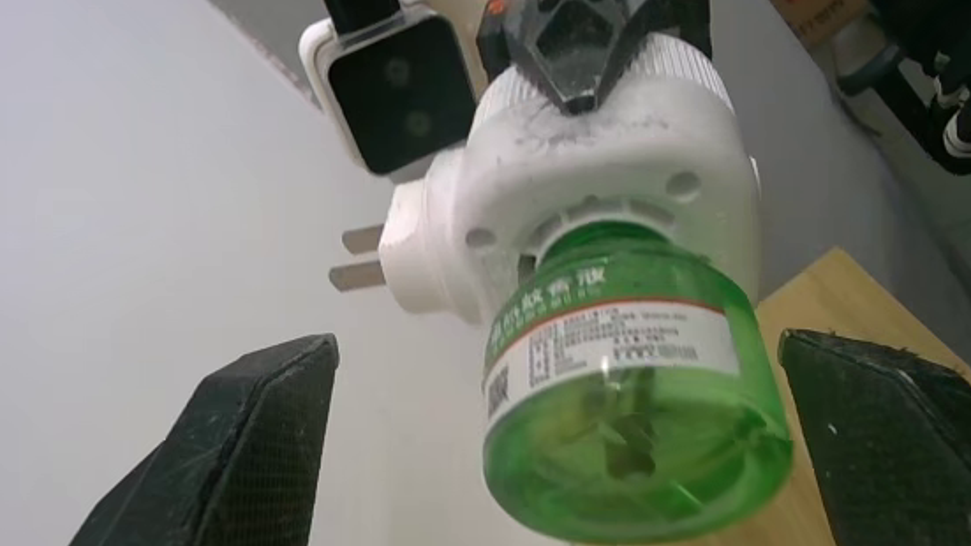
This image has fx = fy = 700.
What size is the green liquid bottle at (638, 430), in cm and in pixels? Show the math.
True size: about 4.7 cm
Endpoints: (638, 226), (638, 543)
Apparent size = 543 - 226 = 317 px
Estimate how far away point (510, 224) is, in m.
0.112
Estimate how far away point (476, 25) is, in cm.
21.4
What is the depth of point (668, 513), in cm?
9.5
